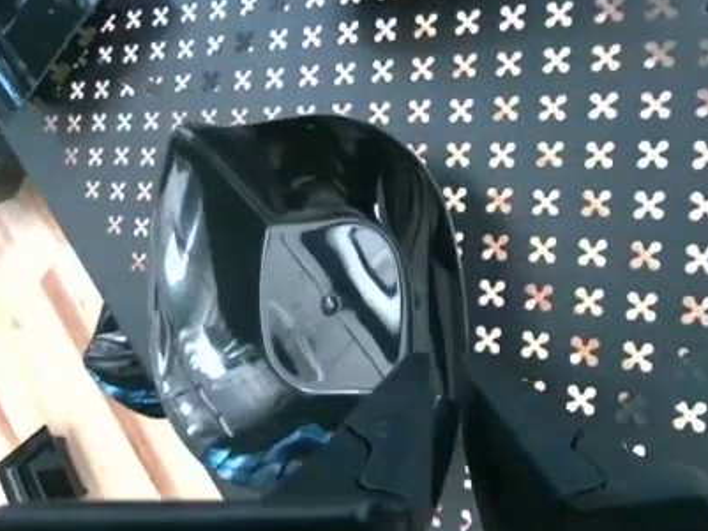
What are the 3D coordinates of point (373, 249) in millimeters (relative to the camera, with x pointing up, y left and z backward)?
(4, -6, -154)

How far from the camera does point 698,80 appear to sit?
0.12 meters

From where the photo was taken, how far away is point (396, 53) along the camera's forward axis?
151 mm

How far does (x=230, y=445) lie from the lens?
166mm

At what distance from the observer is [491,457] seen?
8.0 centimetres

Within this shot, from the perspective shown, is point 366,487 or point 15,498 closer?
point 366,487

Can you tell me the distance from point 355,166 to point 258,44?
5.0cm

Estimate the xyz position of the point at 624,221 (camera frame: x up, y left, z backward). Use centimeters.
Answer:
(1.0, -6.1, -12.5)

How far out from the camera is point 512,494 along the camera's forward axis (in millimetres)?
72

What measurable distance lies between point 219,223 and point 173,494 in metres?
0.27

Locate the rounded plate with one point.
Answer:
(292, 302)

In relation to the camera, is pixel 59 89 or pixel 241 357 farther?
pixel 59 89

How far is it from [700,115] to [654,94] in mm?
11

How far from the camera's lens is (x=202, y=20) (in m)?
0.18

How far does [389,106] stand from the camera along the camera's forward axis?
15.2cm

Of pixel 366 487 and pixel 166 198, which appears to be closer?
pixel 366 487

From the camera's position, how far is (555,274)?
131 mm
